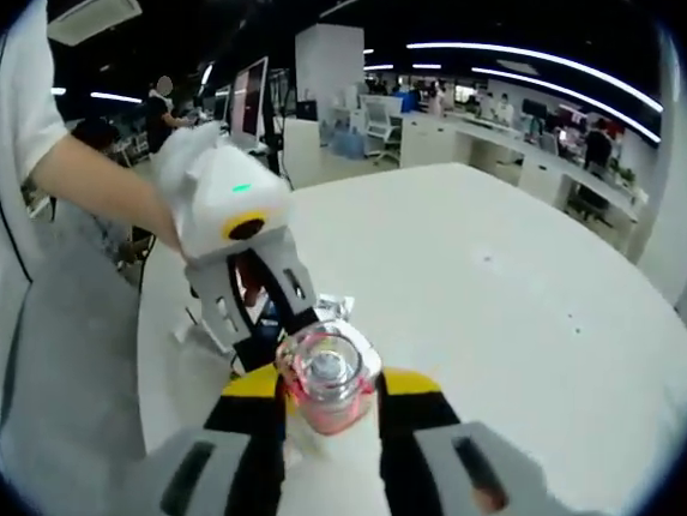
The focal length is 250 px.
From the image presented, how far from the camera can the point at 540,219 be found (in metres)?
0.578

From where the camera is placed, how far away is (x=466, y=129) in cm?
229.8

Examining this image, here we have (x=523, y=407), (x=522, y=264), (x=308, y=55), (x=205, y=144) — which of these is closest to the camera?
(x=205, y=144)

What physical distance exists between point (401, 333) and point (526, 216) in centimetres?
58.2

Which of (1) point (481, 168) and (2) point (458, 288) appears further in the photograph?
(1) point (481, 168)

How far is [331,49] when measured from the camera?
3.384m

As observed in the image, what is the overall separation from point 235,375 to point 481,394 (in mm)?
282

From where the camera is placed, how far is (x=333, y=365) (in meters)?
0.094

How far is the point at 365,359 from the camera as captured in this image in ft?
0.320

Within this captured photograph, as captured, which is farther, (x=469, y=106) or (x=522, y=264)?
(x=469, y=106)

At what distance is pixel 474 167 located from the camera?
2.575 m

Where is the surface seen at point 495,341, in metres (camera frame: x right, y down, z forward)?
(0.205, 0.111, 0.279)

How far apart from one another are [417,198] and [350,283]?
1.226ft

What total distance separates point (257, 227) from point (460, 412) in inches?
10.37

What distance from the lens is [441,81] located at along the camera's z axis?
4.074 meters

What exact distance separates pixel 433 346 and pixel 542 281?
0.289 metres

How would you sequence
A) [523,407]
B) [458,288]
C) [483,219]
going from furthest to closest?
[483,219] > [458,288] > [523,407]

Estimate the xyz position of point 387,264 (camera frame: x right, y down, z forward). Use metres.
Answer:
(0.073, 0.011, 0.411)

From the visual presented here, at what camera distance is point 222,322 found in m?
0.161

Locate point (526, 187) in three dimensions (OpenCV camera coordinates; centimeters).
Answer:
(157.4, -59.7, 167.1)

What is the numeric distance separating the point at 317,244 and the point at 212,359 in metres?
0.275

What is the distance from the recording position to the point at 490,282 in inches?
14.61

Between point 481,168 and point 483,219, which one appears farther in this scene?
point 481,168
